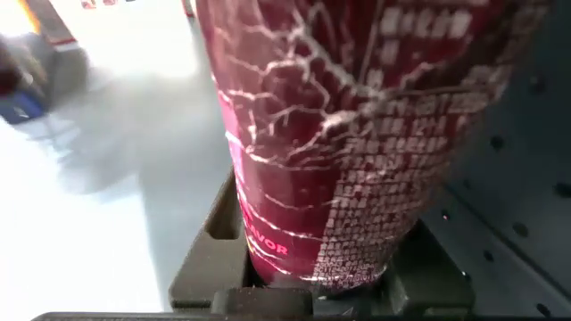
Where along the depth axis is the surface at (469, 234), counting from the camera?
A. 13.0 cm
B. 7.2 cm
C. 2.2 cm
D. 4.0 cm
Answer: A. 13.0 cm
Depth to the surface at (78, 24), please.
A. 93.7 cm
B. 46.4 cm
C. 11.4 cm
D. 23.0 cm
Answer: B. 46.4 cm
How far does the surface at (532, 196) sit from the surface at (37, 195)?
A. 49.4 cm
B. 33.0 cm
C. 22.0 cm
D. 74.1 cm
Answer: B. 33.0 cm
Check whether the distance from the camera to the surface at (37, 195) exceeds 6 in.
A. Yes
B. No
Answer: A. Yes
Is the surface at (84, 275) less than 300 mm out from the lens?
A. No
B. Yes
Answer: B. Yes
